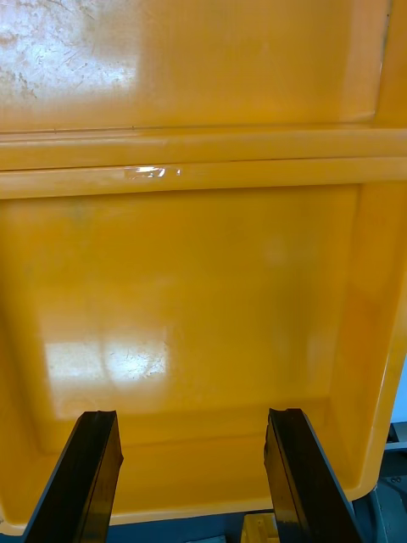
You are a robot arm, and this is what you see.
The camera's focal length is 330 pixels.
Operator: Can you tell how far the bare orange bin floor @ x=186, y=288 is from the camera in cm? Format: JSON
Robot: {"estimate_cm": 29}
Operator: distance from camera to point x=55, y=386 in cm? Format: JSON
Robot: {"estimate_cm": 31}
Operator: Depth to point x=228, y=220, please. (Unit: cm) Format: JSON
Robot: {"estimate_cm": 27}
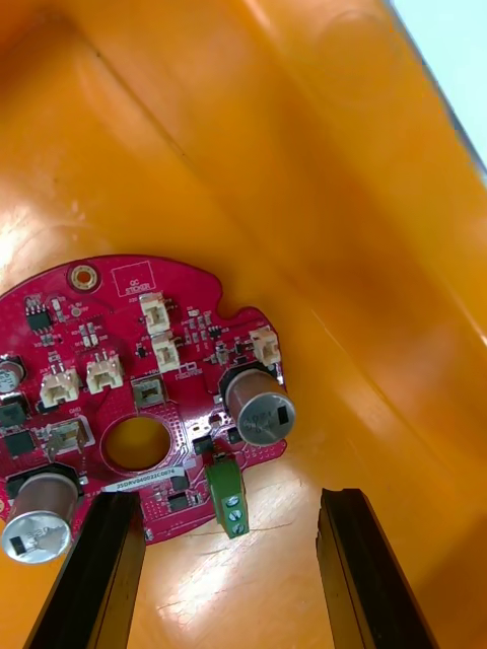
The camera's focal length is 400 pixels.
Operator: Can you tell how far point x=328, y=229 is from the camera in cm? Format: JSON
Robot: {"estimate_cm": 12}
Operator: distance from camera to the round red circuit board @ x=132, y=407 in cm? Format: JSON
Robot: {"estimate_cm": 11}
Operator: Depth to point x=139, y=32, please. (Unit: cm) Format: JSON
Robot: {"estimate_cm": 10}
